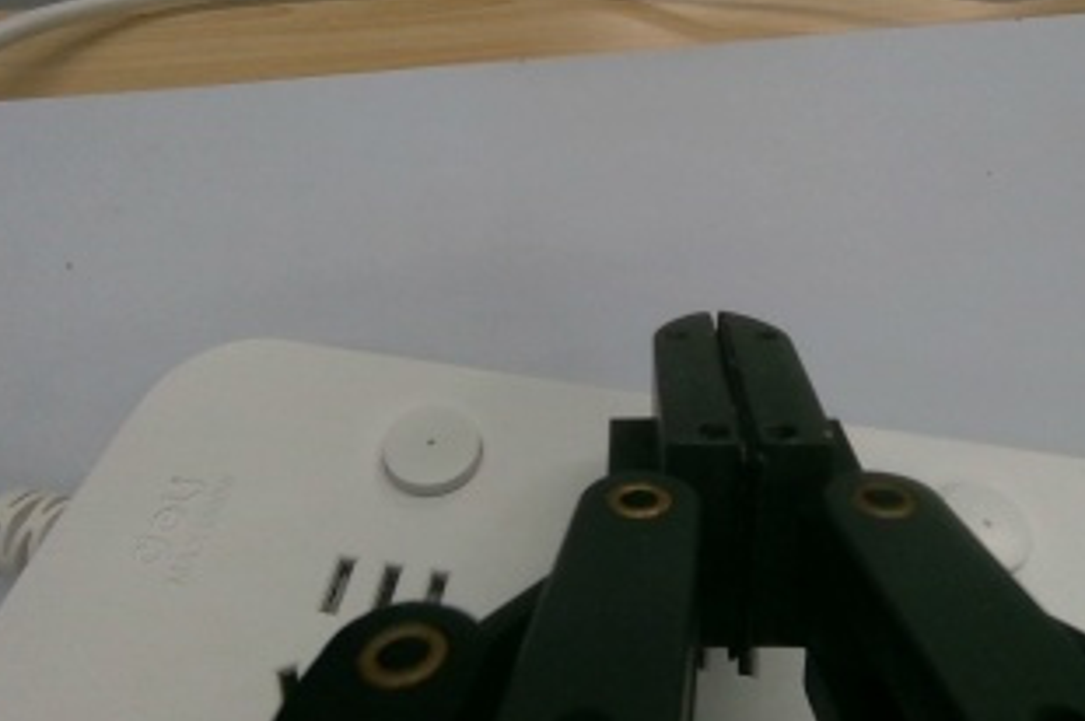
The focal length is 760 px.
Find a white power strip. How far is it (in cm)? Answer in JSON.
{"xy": [250, 512], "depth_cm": 10.5}
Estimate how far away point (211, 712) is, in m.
0.089
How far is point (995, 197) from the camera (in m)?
0.223
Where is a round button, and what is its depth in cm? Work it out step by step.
Location: (428, 449)
Opposite edges: (383, 451), (481, 451)
Apparent size = 481 - 383 = 98 px
Physical size ~ 1.4 cm
Distance from the camera = focal length * physical size / apparent size = 760 * 1.4 / 98 = 10.9 cm
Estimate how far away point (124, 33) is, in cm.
26.8
